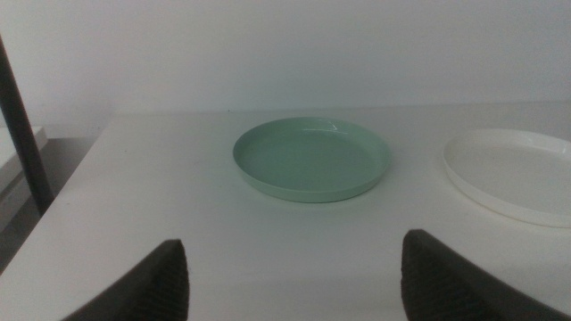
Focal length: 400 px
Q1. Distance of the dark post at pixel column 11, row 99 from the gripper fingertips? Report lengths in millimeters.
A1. Something like 393 millimeters.

